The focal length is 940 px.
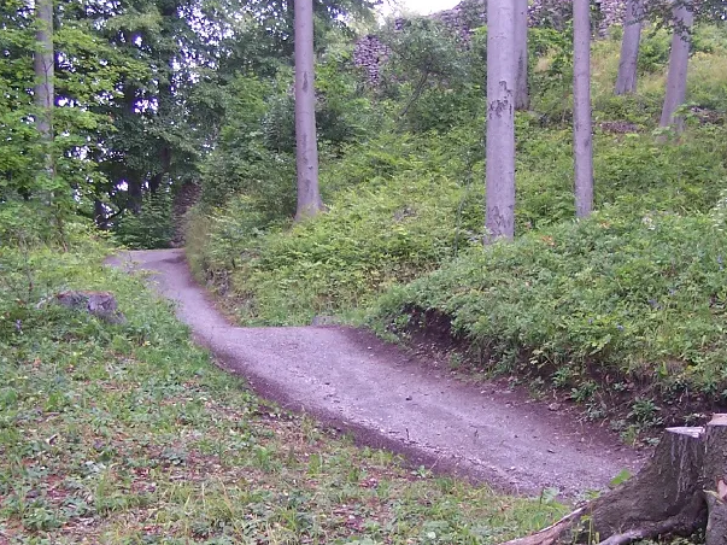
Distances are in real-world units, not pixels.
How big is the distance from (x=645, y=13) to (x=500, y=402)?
10896 mm

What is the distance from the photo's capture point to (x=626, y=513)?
18.2 feet

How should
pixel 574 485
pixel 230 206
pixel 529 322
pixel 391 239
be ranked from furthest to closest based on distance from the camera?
pixel 230 206 > pixel 391 239 > pixel 529 322 > pixel 574 485

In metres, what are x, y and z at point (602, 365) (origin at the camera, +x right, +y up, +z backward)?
(2.71, -1.06, -10.60)

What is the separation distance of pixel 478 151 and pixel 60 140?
367 inches

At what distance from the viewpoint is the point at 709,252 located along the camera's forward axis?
1154 cm

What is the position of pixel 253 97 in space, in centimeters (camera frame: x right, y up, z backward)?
(-310, 492, -2756)

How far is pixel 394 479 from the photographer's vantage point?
843 cm

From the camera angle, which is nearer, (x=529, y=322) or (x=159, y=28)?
(x=529, y=322)

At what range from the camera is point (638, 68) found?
2625cm

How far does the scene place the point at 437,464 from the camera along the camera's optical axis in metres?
9.08

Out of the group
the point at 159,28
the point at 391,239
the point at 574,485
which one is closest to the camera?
the point at 574,485

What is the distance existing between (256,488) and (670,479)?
3.52 meters

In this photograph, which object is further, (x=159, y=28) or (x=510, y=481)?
(x=159, y=28)

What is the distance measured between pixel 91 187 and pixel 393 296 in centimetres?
746

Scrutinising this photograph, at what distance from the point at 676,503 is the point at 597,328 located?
18.6ft

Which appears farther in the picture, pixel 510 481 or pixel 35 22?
pixel 35 22

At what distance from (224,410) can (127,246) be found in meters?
23.1

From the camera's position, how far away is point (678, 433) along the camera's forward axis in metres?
5.38

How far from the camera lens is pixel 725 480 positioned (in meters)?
5.13

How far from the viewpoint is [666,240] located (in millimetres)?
12410

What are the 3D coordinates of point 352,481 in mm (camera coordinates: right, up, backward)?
(-94, -1834, -8140)

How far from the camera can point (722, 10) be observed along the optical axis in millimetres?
18304
